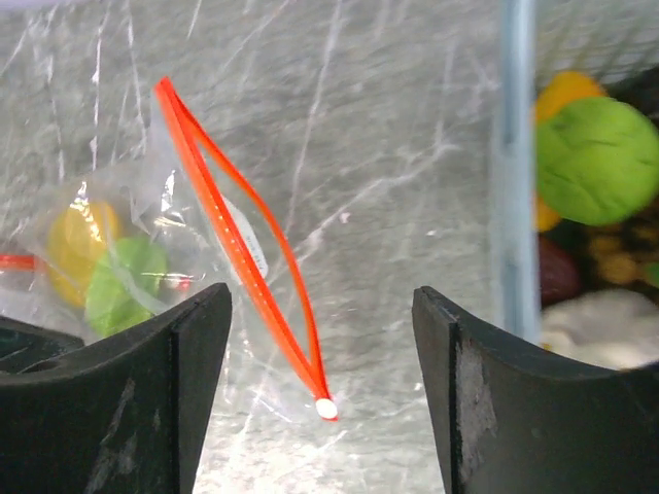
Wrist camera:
The distance between the camera and the surface at (x=564, y=139) comes out to 0.25 metres.
The distance between the camera and the surface at (x=479, y=241) comes out to 0.34 metres.
The distance between the camera and the surface at (x=486, y=390) comes out to 0.08 metres.
The distance between the camera and the surface at (x=496, y=71) comes out to 0.35 metres.
The distance between the camera and the surface at (x=391, y=446) comes out to 0.34 metres.
The distance between the camera and the surface at (x=248, y=393) comes out to 0.36 metres.
The 3D distance between the surface at (x=564, y=139) and the surface at (x=41, y=53) comes to 0.52 metres.
Seen from the camera, the surface at (x=41, y=53) lies at a depth of 0.44 metres.
